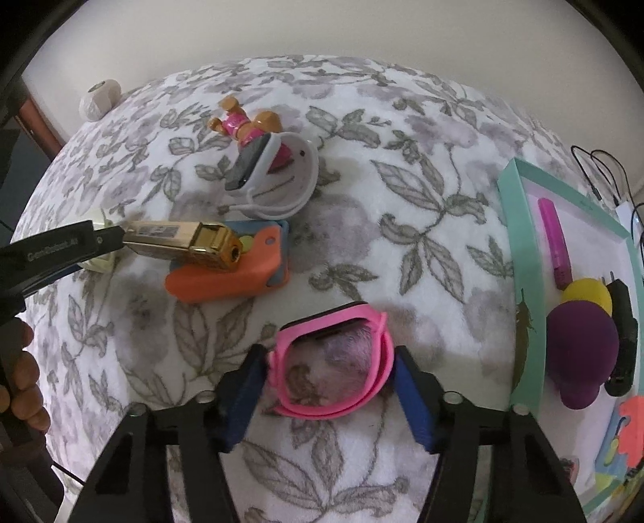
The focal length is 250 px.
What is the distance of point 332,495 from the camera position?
9.5 centimetres

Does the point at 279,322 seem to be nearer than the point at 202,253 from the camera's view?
No

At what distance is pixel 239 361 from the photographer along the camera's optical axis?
0.12 m

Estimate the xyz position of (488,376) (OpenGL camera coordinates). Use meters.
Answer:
(0.092, -0.053, -0.112)

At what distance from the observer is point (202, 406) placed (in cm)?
6.8

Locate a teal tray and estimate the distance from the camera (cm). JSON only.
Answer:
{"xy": [519, 241], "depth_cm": 12.3}

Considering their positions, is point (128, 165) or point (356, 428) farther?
point (128, 165)

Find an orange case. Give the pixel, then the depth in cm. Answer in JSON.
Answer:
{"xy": [230, 278], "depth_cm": 11.4}

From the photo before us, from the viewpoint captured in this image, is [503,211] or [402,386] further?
[503,211]

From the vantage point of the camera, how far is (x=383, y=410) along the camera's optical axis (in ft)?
0.36

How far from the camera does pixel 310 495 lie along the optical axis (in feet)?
0.31

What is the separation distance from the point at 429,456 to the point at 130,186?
1.047 ft

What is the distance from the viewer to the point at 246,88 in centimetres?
21.6

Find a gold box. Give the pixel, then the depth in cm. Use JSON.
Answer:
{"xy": [181, 237], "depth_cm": 10.0}

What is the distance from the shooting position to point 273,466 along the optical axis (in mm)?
102

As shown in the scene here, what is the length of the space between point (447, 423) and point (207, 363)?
0.390 feet

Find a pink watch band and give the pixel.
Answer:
(318, 410)

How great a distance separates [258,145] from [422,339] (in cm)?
13.5

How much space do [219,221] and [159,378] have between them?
0.11m

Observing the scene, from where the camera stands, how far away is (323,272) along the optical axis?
0.14 meters

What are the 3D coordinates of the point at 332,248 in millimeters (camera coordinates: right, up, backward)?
(4, 20, -140)
